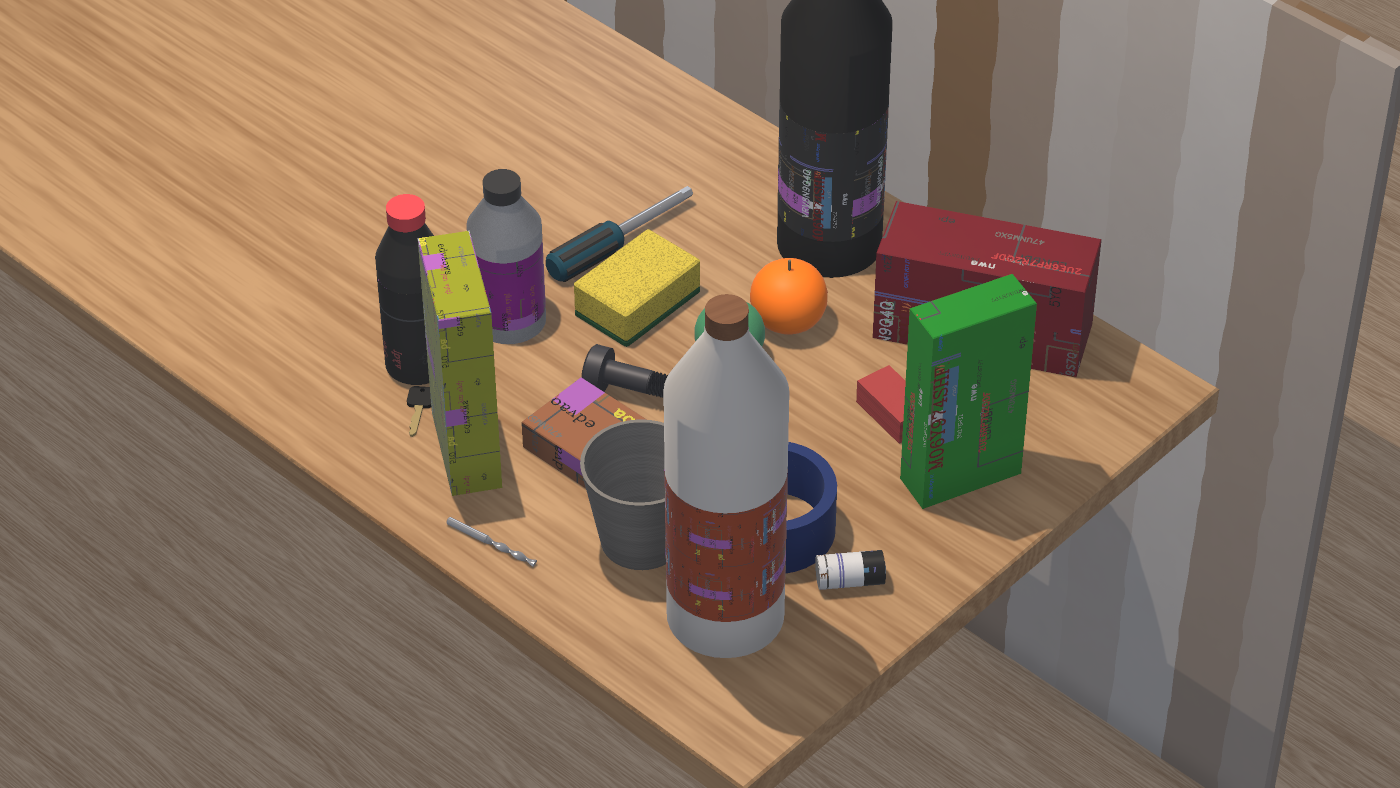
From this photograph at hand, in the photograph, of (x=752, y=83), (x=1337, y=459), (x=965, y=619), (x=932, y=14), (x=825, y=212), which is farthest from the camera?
(x=1337, y=459)

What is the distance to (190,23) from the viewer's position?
9.919 feet

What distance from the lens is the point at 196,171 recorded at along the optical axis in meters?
2.878

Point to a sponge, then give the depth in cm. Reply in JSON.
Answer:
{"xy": [637, 287], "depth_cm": 271.8}

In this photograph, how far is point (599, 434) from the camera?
8.301ft

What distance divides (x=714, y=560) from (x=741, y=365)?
0.567 ft

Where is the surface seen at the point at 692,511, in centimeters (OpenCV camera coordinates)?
(-0.5, 8.3, 238.4)

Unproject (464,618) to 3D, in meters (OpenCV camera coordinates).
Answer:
(-0.242, 0.231, 3.458)

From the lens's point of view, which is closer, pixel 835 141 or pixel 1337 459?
pixel 835 141

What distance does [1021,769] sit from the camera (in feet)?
10.874

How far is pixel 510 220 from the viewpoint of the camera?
2647 mm

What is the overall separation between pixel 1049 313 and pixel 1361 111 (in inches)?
11.59

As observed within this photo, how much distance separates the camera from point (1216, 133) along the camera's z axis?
2792 mm

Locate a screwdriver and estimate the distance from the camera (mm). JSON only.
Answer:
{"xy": [603, 240], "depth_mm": 2779}

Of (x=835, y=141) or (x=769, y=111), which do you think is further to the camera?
(x=769, y=111)

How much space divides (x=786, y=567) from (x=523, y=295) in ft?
1.087

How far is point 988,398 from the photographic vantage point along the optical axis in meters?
2.538

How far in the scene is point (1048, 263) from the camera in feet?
8.700

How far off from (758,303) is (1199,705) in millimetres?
777
